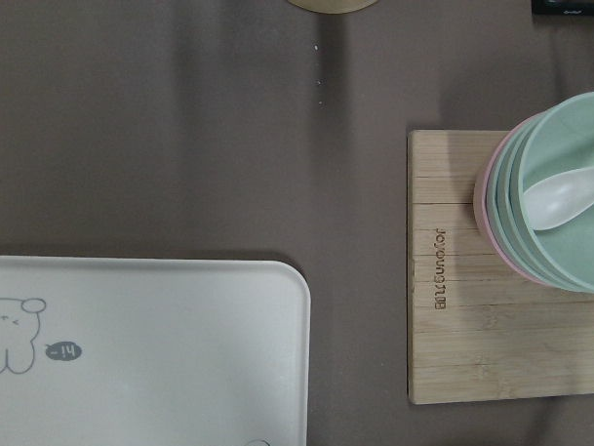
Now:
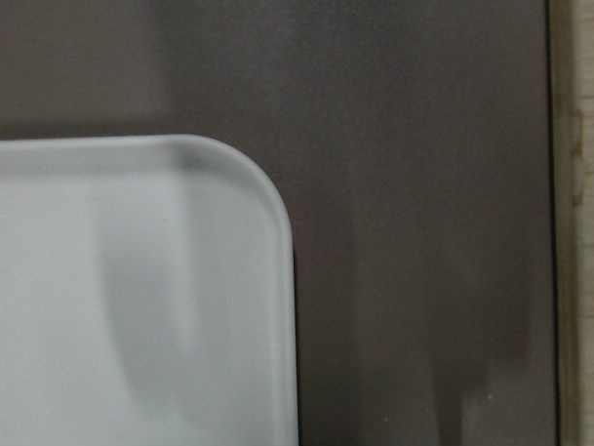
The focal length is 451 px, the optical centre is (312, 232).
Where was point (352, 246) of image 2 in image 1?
[331, 303]
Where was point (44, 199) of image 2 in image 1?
[208, 279]
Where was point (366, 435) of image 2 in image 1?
[333, 379]
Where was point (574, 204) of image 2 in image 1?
[412, 291]
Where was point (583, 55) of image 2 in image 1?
[416, 240]
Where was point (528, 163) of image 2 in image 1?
[398, 274]
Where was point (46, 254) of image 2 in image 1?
[206, 302]
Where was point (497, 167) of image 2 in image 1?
[387, 275]
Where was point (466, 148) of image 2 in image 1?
[376, 267]
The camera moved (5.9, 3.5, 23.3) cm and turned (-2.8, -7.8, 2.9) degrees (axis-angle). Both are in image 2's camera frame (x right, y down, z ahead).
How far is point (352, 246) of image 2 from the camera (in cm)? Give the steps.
Match in image 1: (331, 303)
Lens distortion: small
Without the rotation = (331, 303) rotated by (2.8, 7.8, -2.9) degrees = (396, 279)
Shift in x = 396 - 352 = 44 px
Pixels from centre = 396 - 312 = 84 px
Depth = (focal length * move right - pixels from centre * move ahead) / shift = (451 * 5.9 - 84 * 23.3) / 44 = (2660.9 - 1957.2) / 44 = 703.7 / 44 = 16.0 cm
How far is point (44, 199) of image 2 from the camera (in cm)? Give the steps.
Match in image 1: (208, 279)
Lens distortion: small
Without the rotation = (208, 279) rotated by (2.8, 7.8, -2.9) degrees = (273, 260)
Shift in x = 273 - 44 = 229 px
Pixels from centre = 273 - 312 = -39 px
Depth = (focal length * move right - pixels from centre * move ahead) / shift = (451 * 5.9 - (-39) * 23.3) / 229 = (2660.9 - (-908.7)) / 229 = 3569.6 / 229 = 15.6 cm
